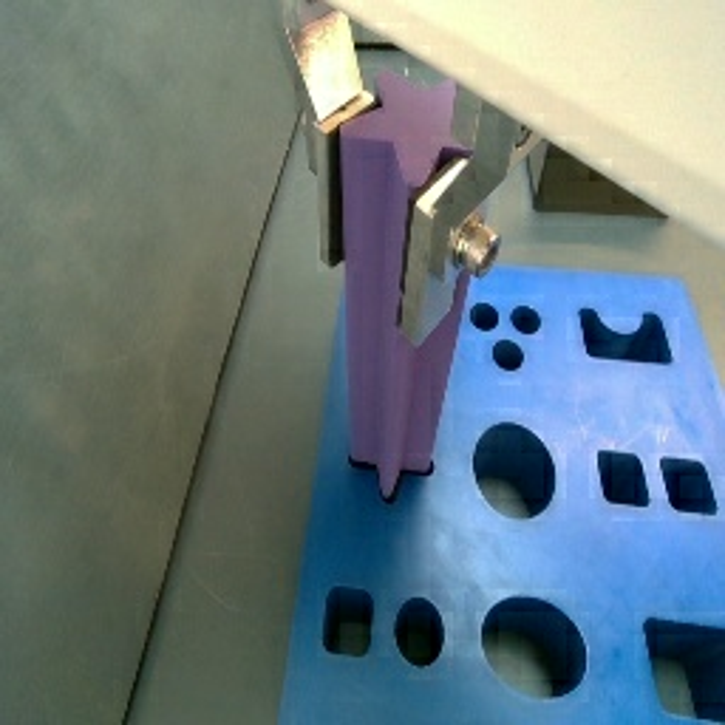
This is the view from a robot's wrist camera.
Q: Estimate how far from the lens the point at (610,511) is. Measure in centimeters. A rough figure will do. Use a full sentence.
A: The z-distance from the camera to the point at (610,511) is 23 cm.
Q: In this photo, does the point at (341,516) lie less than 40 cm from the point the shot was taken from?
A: Yes
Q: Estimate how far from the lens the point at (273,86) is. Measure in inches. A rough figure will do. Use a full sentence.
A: The point at (273,86) is at a depth of 19 in.
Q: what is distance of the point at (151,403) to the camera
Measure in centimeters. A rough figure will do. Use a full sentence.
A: The camera sees the point at (151,403) at a depth of 29 cm.
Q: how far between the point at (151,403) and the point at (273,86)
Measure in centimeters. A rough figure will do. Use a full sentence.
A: The distance separating the point at (151,403) and the point at (273,86) is roughly 32 cm.
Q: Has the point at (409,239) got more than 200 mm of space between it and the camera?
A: No
